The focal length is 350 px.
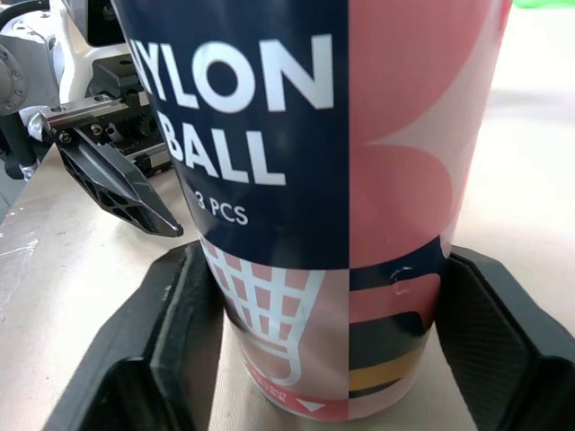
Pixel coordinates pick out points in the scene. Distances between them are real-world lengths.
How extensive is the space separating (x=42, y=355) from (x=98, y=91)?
0.129 meters

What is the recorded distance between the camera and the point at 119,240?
157mm

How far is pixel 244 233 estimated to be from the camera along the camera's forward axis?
0.189 feet

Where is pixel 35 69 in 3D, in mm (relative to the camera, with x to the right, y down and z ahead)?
(-161, -93, 219)

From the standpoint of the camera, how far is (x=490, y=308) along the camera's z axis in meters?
0.065

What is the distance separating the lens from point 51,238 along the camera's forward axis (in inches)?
6.45

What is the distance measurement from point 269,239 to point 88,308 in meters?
0.102

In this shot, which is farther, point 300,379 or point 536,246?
point 536,246

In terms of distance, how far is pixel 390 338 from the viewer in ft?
0.228

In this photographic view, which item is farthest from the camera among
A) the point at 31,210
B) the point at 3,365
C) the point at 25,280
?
the point at 31,210

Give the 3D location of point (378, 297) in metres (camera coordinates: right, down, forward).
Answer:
(0.016, 0.015, 0.062)

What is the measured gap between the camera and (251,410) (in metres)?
0.088

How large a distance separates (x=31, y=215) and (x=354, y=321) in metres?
0.193

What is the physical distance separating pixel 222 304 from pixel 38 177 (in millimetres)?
218

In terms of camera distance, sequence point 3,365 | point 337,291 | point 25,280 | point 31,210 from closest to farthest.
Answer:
1. point 337,291
2. point 3,365
3. point 25,280
4. point 31,210

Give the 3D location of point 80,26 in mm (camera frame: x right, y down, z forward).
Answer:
(-90, -82, 149)

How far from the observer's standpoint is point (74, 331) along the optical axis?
0.117m

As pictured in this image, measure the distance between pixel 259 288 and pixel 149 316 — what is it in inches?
0.77

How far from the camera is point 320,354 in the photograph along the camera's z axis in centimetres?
7.0

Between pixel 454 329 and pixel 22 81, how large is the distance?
0.922 ft

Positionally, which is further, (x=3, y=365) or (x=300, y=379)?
(x=3, y=365)

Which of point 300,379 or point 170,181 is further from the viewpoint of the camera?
point 170,181

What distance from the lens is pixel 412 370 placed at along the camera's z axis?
0.267 ft
